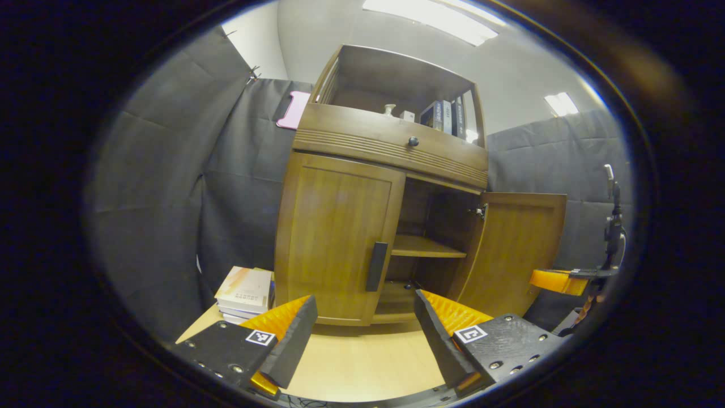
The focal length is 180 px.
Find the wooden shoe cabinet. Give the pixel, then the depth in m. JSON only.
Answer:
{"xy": [391, 149], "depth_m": 0.424}

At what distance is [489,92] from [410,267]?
1.934 m

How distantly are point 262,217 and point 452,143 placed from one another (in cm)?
93.2

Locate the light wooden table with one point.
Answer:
(362, 362)

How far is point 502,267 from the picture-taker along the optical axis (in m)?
0.352

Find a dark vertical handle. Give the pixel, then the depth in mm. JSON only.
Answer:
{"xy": [376, 267], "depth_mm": 401}

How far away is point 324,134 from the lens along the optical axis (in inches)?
15.54

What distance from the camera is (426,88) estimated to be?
25.78 inches

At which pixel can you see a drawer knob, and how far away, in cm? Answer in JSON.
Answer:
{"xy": [413, 140], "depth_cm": 41.5}

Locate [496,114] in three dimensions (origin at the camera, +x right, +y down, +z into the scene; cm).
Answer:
(122.3, -94.3, 110.2)

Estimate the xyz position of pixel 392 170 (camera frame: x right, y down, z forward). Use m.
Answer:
(0.072, -0.096, 0.422)

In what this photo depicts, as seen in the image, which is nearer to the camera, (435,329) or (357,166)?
(435,329)

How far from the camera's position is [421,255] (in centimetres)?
48.3

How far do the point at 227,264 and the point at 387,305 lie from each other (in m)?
0.868

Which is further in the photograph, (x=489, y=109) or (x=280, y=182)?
(x=489, y=109)

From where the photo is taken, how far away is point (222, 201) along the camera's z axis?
74.6 cm

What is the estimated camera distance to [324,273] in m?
0.398

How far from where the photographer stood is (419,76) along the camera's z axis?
1.925 feet

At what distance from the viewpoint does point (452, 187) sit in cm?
46.0

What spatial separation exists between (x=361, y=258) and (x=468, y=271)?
1.180 feet

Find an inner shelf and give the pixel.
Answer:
(424, 247)

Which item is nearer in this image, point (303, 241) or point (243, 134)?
point (303, 241)
